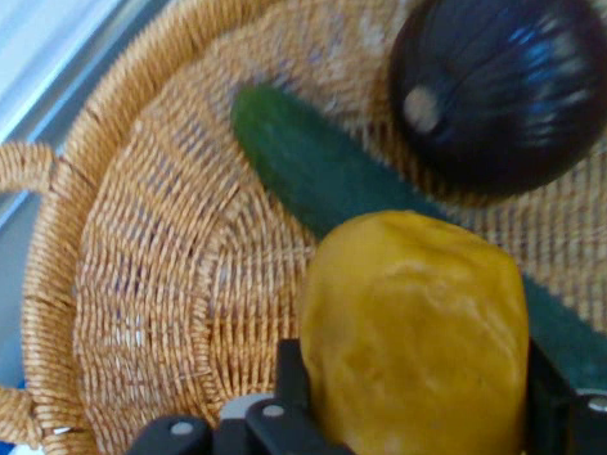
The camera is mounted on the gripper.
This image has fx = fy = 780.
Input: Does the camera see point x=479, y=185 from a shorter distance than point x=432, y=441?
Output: no
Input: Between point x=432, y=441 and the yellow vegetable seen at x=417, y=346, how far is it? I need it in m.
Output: 0.018 metres
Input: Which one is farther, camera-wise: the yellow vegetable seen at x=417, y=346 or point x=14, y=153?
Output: point x=14, y=153
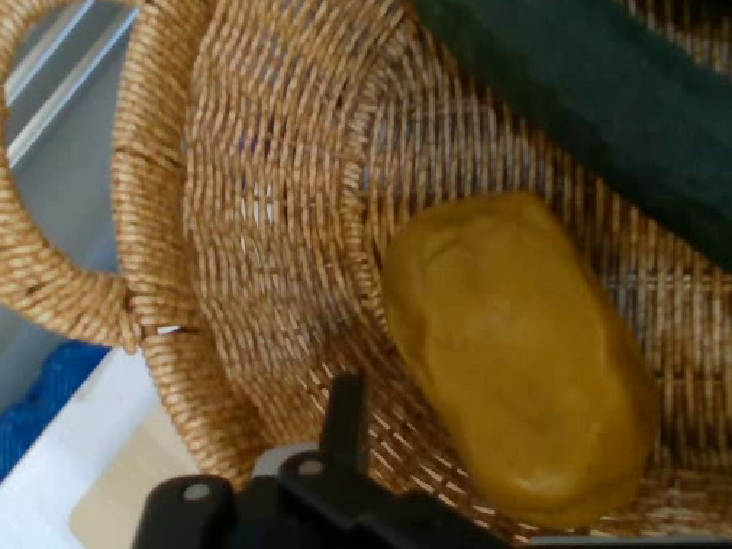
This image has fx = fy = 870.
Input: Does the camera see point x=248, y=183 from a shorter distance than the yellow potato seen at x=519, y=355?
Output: no
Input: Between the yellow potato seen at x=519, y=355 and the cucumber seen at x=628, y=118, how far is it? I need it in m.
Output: 0.066 metres
